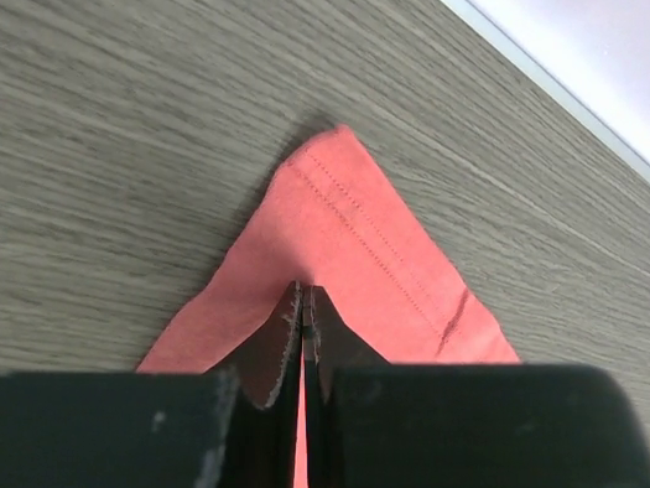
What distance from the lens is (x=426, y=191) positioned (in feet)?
0.57

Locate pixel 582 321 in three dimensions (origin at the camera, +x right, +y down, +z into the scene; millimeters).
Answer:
(130, 39, 248)

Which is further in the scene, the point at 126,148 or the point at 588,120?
the point at 588,120

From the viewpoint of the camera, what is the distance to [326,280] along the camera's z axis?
0.16 meters

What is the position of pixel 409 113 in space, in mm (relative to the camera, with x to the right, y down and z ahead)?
(28, -43, 161)

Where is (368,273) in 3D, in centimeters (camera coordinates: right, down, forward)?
(1.4, 1.0, 16.5)

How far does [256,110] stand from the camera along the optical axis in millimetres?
134

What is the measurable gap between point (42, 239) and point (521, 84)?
17.1 cm

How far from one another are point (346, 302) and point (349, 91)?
0.223 ft

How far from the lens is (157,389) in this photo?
0.03 meters

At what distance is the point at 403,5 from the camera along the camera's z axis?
15.0cm

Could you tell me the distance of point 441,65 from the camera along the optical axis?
0.535 feet

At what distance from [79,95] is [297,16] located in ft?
0.20

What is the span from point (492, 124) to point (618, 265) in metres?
0.13

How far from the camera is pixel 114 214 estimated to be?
0.397 feet

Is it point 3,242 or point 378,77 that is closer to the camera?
point 3,242

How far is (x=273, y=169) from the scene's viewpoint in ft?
0.46

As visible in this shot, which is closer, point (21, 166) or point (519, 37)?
point (21, 166)

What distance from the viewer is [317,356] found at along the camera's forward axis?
88 mm

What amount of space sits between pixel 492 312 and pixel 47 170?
0.569ft

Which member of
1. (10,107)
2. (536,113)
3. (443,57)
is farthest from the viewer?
(536,113)

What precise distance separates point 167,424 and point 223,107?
0.360 feet

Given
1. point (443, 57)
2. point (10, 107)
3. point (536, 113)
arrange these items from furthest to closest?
point (536, 113), point (443, 57), point (10, 107)
